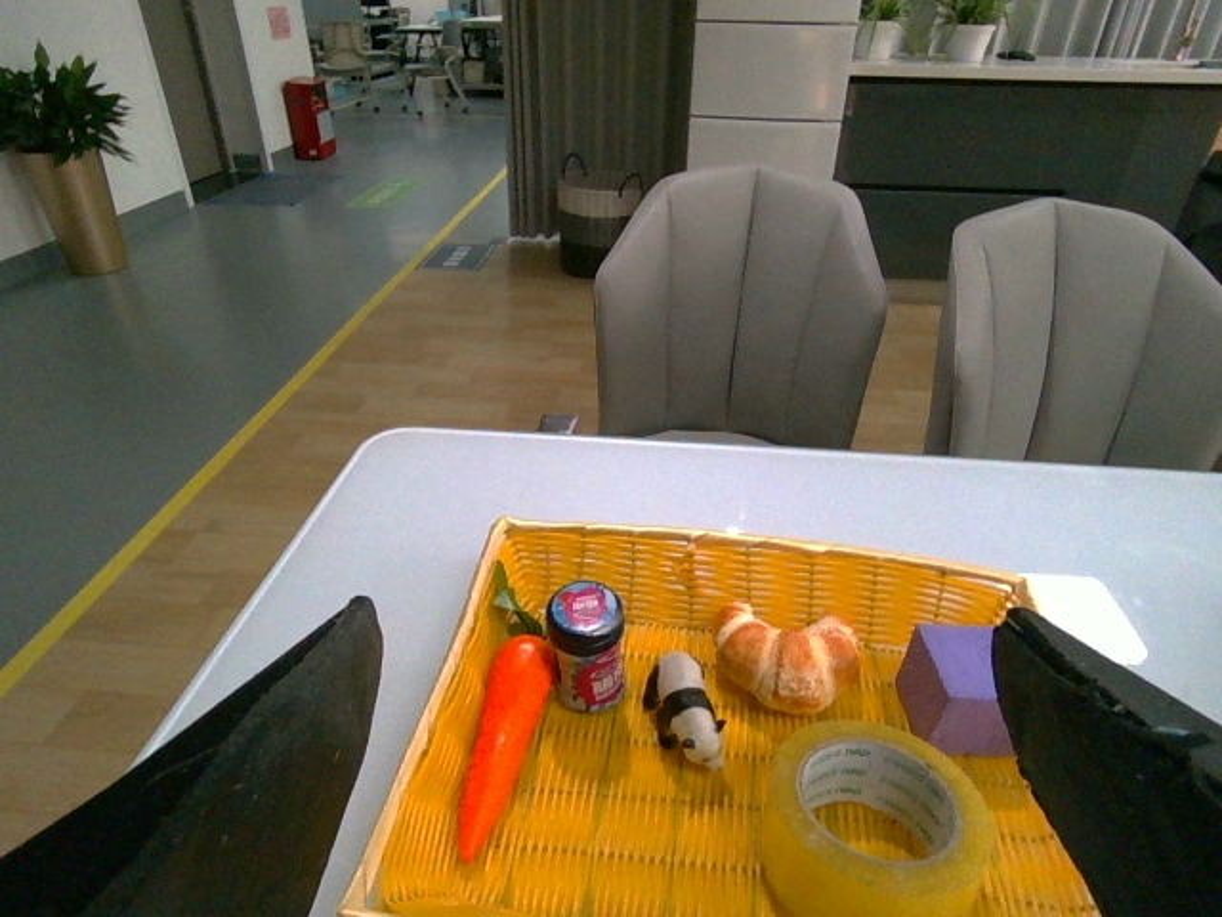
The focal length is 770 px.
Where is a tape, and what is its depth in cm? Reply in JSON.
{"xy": [875, 765], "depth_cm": 42.8}
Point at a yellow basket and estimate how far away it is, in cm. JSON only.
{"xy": [613, 826], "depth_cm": 43.2}
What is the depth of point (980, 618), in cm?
54.3
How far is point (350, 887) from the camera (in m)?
0.339
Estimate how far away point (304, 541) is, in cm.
68.1
